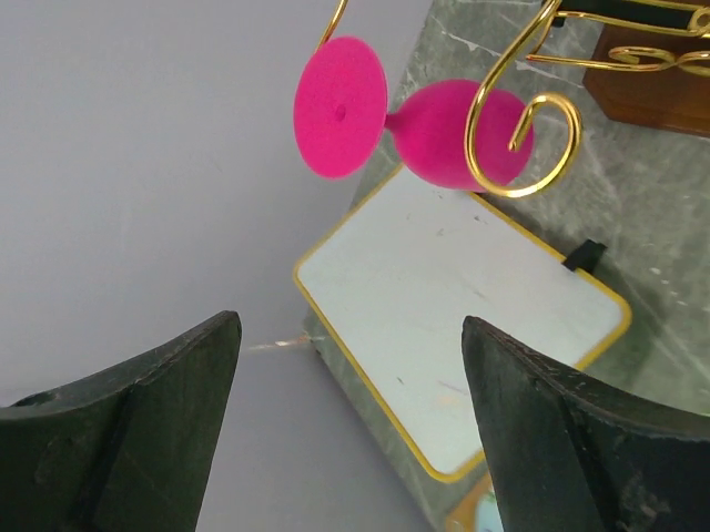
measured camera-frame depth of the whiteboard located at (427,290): 0.430m
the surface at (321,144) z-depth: 0.250m
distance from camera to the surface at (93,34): 0.378m
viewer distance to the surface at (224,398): 0.109m
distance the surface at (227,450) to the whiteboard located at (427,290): 0.334m
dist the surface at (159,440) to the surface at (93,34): 0.429m
